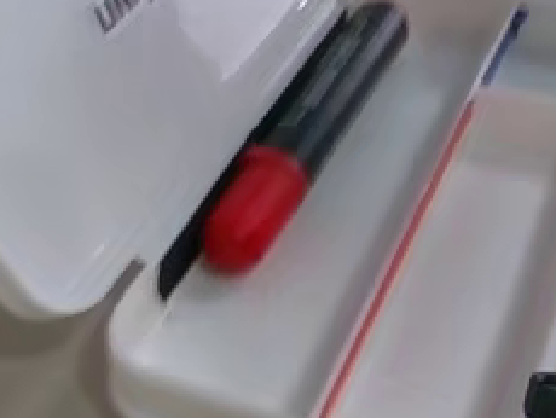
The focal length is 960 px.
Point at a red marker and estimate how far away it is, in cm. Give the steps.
Location: (274, 177)
Opposite edges: (271, 116), (330, 153)
Size in pixels = √((330 - 271)² + (153 - 116)²) = 70 px
True size ≈ 1.8 cm
Depth = focal length · true size / size in pixels = 960 · 1.8 / 70 = 24.7 cm
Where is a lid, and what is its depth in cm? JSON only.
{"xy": [59, 32], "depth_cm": 21.1}
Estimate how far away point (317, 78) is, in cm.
26.4
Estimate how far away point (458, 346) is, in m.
0.220
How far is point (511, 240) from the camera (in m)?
0.245
